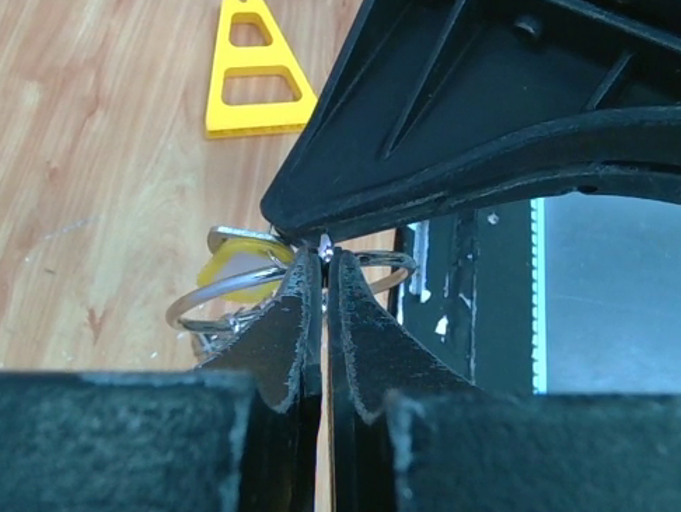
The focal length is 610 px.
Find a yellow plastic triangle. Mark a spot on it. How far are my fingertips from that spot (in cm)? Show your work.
Where the fingertips would meet: at (326, 261), depth ≈ 14.9 cm
Yellow plastic triangle: at (240, 61), depth ≈ 49.4 cm
Forward = object depth − fingertip depth = 49.4 − 14.9 = 34.5 cm
Right of the fingertips ≈ -7.3 cm
Down from the fingertips ≈ -12.2 cm
Distance = √(forward² + right² + down²) = √(34.5² + (-7.3)² + (-12.2)²) = 37.3 cm
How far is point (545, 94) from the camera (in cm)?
13.8
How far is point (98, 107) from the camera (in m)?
0.46
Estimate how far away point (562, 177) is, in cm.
14.4
